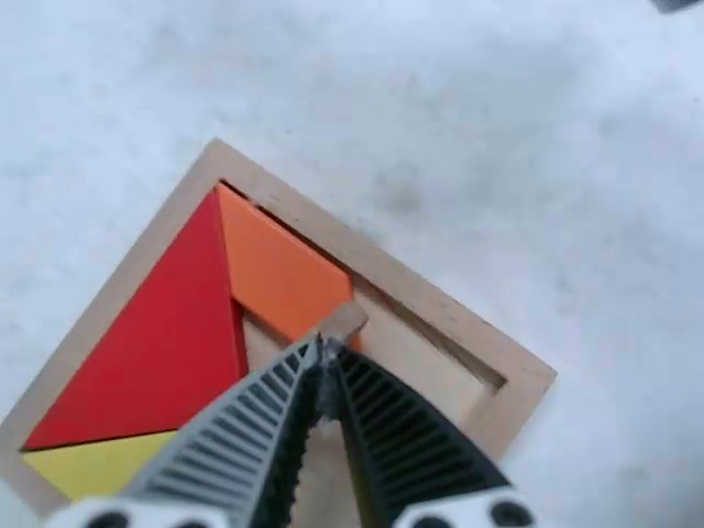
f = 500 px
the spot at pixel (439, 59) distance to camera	5.6 inches
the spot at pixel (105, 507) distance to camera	3.0 inches
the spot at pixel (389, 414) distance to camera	3.9 inches
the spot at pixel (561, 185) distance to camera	5.4 inches
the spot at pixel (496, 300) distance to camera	5.4 inches
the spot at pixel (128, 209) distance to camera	5.9 inches
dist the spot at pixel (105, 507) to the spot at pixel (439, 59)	5.2 inches
